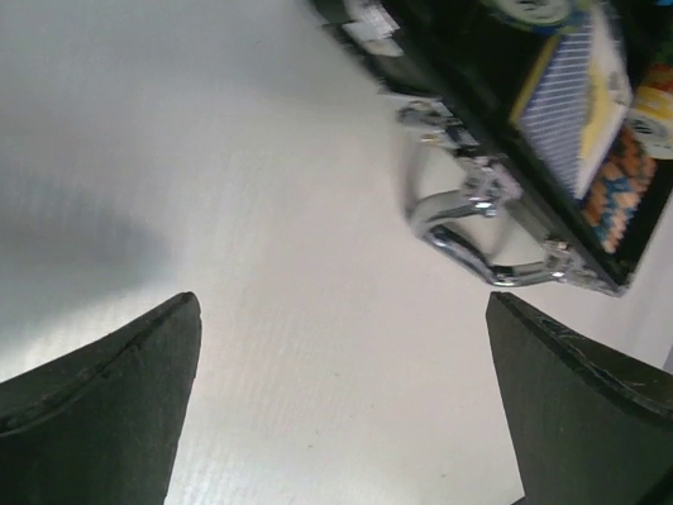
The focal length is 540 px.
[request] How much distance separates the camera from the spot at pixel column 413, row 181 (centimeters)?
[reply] 22.4 centimeters
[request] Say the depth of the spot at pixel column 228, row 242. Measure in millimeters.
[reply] 172 millimeters
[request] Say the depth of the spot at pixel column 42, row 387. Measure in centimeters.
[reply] 8.5 centimeters
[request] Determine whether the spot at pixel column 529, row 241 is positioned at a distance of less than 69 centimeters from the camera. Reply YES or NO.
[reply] YES
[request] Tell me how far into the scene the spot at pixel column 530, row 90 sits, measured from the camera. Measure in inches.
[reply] 7.9 inches
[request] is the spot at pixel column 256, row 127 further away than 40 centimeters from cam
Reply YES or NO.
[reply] NO
